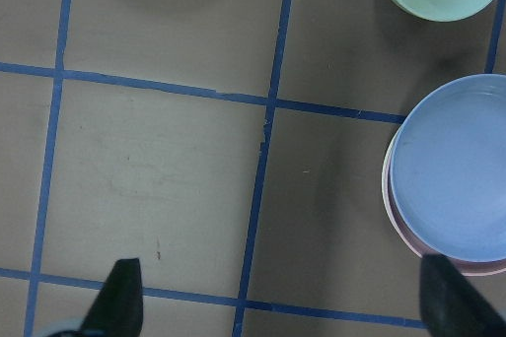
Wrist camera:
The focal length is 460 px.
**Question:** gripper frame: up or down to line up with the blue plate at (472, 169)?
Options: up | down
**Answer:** down

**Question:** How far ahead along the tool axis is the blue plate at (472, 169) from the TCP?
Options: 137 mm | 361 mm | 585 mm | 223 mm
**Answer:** 361 mm

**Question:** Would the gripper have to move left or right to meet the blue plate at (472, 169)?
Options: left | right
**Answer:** right

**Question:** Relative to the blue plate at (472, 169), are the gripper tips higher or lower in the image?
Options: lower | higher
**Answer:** lower

